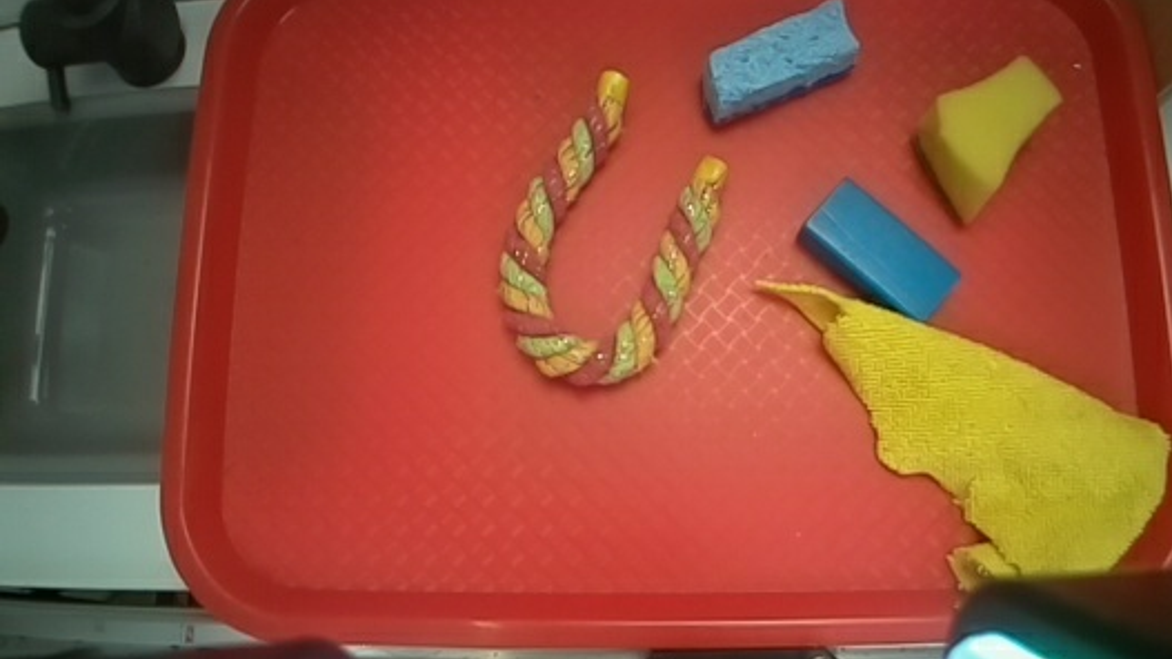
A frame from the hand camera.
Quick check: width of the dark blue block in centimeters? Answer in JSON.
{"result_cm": 3.3}
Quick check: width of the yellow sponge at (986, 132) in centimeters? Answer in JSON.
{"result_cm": 3.7}
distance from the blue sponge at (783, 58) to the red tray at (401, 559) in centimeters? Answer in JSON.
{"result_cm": 24.6}
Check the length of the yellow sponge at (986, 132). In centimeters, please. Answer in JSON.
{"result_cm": 6.2}
